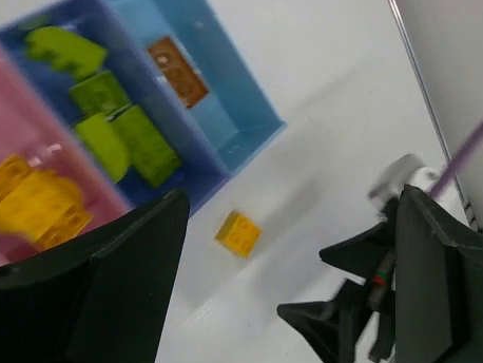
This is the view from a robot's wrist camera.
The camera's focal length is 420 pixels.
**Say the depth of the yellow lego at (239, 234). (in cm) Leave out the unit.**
39.3

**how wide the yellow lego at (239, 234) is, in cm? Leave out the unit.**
3.5

